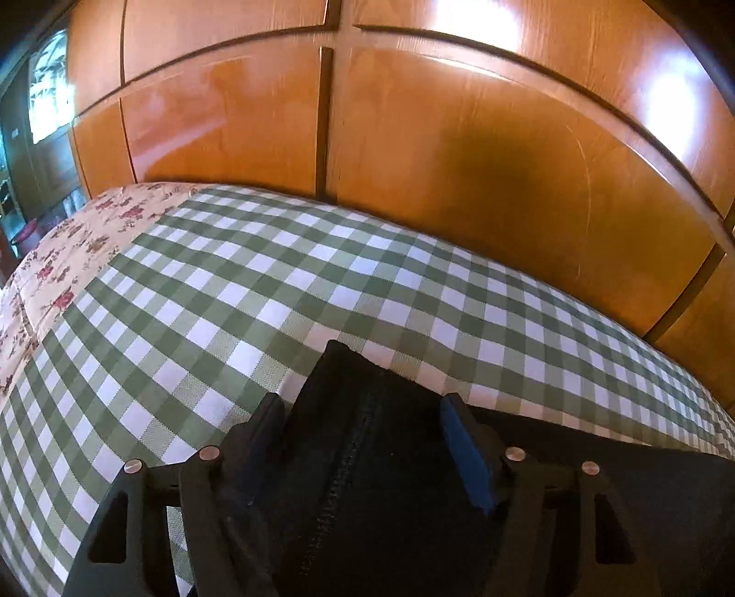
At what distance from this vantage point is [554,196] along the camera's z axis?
169mm

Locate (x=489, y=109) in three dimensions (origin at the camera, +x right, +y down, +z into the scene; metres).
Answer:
(0.091, -0.150, 0.147)

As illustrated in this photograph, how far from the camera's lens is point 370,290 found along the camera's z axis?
152 mm

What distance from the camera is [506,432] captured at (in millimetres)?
105

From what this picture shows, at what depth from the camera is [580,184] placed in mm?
150

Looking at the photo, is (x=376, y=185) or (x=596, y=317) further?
(x=376, y=185)

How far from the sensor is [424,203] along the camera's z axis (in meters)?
0.225

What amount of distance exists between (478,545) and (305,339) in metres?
0.117

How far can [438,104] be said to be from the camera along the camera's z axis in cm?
16.0

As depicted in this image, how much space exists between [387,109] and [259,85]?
0.424ft

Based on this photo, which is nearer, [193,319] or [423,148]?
[193,319]

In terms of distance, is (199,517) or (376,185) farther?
(376,185)

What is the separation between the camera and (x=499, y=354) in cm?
13.2

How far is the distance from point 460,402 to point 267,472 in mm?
77

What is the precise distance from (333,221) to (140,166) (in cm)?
39.7

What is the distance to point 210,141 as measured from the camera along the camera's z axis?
24.8 cm

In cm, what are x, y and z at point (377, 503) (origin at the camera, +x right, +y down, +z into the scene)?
(0.6, 6.7, 8.6)
